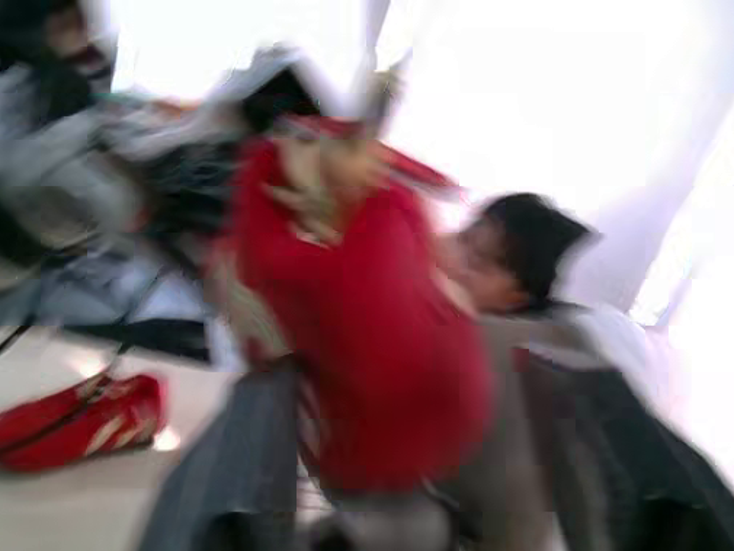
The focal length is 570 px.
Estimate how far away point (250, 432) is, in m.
0.079
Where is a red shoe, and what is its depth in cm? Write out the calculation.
Location: (106, 415)
Edges: (62, 391), (79, 460)
Size in pixels = √((79 - 62)² + (460 - 391)²) = 71 px
Actual size ≈ 6.3 cm
Depth = focal length · actual size / size in pixels = 570 · 6.3 / 71 = 50.6 cm
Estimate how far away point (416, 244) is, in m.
0.107
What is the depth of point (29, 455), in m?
0.466
